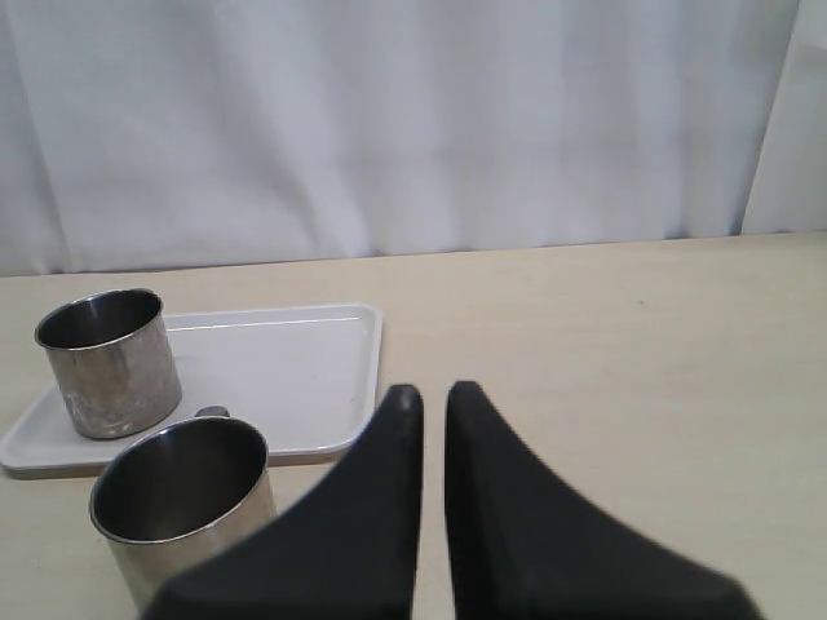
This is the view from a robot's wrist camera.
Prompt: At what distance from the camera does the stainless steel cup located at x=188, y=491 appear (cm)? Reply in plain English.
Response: The stainless steel cup located at x=188, y=491 is at a depth of 35.8 centimetres.

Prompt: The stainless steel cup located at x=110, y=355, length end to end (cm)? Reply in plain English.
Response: Along its longest axis, the stainless steel cup located at x=110, y=355 measures 11.3 centimetres.

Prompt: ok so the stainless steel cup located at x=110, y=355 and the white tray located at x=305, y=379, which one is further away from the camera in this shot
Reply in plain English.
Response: Looking at the stainless steel cup located at x=110, y=355 and the white tray located at x=305, y=379, the one further back is the white tray.

